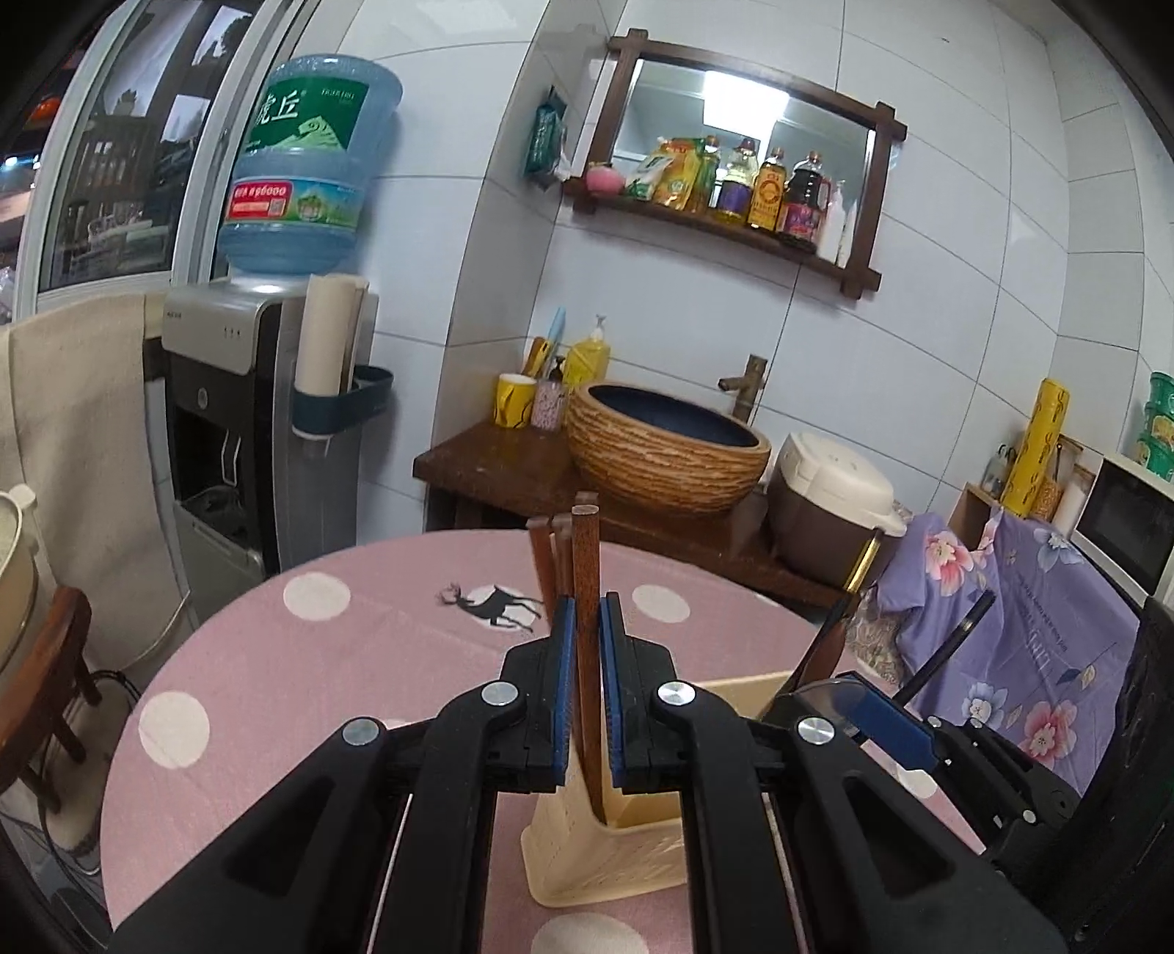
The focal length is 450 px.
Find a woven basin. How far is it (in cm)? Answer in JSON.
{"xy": [662, 452], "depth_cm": 66.0}
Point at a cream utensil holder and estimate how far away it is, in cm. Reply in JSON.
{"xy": [580, 859], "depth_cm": 14.4}
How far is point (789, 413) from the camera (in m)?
1.006
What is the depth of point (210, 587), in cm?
65.4
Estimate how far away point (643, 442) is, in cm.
66.5
